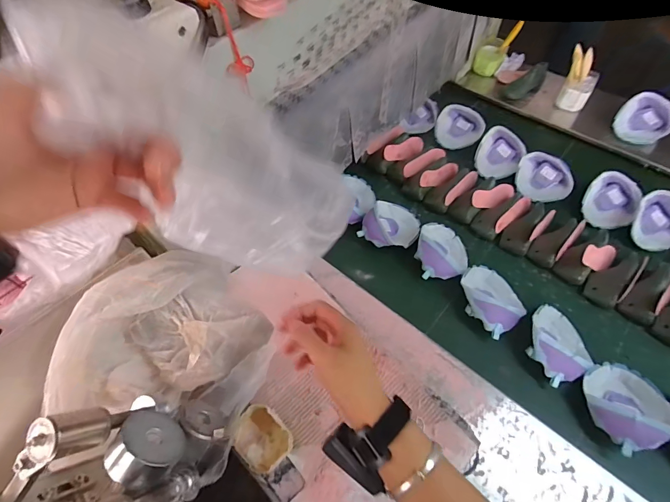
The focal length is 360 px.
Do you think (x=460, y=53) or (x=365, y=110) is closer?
(x=365, y=110)

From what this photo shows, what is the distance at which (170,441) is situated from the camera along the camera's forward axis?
30.1 cm

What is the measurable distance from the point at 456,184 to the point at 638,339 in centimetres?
51.0

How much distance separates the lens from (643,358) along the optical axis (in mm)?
728

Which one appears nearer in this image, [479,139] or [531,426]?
[531,426]

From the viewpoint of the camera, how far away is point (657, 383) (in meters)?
0.681

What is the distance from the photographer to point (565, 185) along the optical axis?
0.931m

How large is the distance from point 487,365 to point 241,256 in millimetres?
583

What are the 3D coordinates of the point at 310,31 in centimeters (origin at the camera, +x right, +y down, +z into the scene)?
(-4.1, -35.9, 59.2)

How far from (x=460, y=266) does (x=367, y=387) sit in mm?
576

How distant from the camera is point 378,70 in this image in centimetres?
78.9

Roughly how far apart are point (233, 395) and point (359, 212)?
1.660ft

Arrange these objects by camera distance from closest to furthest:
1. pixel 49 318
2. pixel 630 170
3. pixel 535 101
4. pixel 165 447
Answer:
pixel 165 447
pixel 49 318
pixel 630 170
pixel 535 101

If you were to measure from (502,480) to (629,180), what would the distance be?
760 mm

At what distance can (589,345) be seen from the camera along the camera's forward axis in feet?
2.438

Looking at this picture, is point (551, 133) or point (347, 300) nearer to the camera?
point (347, 300)

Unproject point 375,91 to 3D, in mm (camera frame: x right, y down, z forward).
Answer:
(94, -368, 835)

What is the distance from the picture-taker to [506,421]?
64.8cm

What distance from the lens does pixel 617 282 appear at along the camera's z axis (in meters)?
0.771

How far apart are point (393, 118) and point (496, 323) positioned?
0.576 metres

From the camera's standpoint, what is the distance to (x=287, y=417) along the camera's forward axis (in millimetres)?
648

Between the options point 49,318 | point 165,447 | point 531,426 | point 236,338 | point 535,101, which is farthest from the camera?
point 535,101

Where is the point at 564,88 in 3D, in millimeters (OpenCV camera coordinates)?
(669, -474, 1054)
